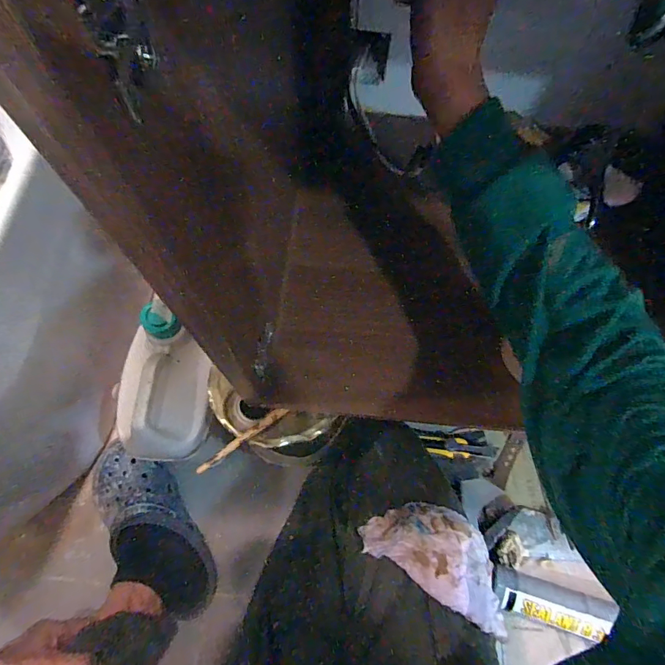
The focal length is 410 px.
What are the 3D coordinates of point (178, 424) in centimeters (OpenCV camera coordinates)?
(-17.2, 10.4, 46.3)

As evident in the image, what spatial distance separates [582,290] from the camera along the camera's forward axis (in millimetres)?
293

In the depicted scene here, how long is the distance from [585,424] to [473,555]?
0.809 feet

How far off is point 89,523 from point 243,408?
340 mm

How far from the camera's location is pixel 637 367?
273 mm

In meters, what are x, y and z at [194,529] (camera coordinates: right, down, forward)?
(-0.191, 0.271, 0.569)

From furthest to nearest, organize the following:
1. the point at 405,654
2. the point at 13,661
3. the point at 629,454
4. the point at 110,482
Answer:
1. the point at 110,482
2. the point at 405,654
3. the point at 13,661
4. the point at 629,454

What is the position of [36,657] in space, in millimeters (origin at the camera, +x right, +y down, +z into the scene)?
(-266, 292, 371)

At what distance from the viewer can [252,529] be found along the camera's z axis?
595 millimetres

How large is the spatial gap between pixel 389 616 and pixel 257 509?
0.234 m

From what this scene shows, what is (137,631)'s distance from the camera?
43.6 cm

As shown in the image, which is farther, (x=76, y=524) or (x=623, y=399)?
(x=76, y=524)

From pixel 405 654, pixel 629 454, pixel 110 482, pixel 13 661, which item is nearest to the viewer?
pixel 629 454

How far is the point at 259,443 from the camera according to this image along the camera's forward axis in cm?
43.6

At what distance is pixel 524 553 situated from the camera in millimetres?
577

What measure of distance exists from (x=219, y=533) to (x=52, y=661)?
23.0 centimetres

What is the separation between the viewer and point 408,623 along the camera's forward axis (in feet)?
1.481

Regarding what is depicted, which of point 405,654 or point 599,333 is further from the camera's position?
point 405,654

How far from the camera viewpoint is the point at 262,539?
0.593 metres

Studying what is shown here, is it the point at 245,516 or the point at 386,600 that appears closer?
the point at 386,600

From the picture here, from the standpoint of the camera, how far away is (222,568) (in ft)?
1.864

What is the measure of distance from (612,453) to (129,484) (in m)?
0.553

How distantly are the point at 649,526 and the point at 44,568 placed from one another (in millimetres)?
696
